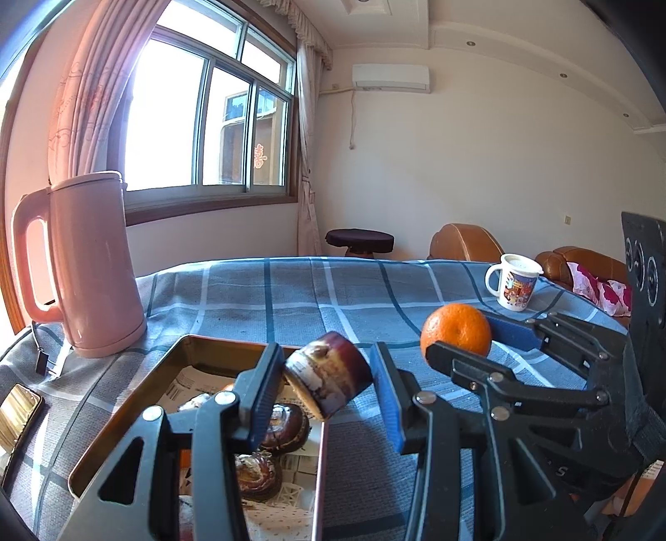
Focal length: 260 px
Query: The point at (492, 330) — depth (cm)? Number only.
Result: 14.5
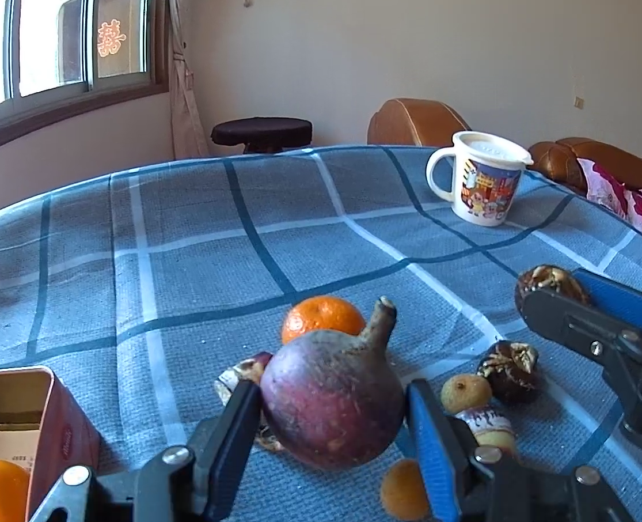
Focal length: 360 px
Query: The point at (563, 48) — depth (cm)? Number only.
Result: 181.6
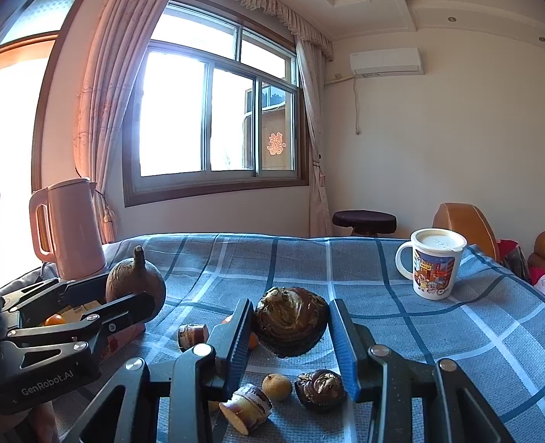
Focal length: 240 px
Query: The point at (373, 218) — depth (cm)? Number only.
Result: 193.2
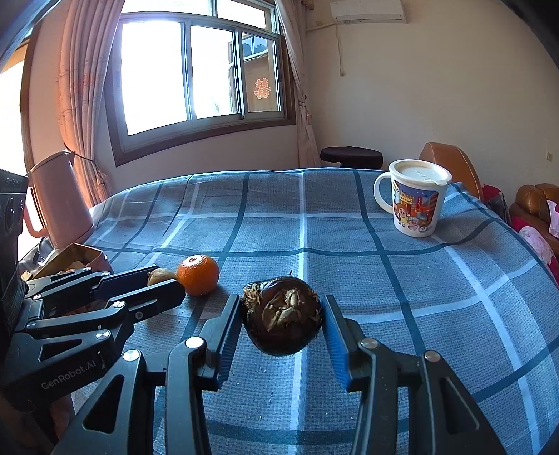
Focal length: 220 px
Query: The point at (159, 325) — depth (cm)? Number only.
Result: 18.0
